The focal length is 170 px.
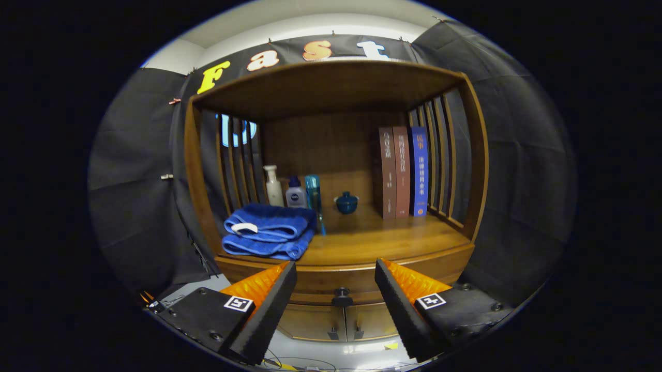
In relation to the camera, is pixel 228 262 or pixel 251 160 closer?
pixel 228 262

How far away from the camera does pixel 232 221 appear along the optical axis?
0.299m

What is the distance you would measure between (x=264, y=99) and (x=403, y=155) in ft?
1.214

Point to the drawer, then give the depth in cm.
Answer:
(336,281), 25.1 cm

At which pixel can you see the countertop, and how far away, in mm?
[372,243], 319 mm

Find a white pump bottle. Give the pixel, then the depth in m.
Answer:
[273,187], 0.463 m

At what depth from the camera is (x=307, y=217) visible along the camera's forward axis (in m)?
0.363

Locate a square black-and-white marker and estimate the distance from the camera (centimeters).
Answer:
[239,303], 5.9 centimeters

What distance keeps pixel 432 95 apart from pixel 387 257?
444 mm

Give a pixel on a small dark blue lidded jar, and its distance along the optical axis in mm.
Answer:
(346, 202), 469 mm

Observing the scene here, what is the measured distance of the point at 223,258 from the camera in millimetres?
273

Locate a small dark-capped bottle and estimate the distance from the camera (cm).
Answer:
(295, 195), 48.8 cm

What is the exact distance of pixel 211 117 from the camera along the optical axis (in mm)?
797

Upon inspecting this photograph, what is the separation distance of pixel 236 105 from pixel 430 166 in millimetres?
540

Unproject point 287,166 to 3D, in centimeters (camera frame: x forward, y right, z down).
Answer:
(57.8, -16.8, -10.7)

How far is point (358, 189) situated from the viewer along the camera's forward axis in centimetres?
58.7

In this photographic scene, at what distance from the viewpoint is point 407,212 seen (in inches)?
16.76

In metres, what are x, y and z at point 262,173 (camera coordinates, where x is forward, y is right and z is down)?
(0.532, -0.243, -0.076)

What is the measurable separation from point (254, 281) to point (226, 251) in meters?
0.251

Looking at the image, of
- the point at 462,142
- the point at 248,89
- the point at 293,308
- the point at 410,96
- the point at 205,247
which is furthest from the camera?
the point at 205,247

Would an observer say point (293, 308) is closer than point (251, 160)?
Yes

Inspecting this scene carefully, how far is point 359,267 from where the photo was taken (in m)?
0.246

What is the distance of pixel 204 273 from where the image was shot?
37.69 inches
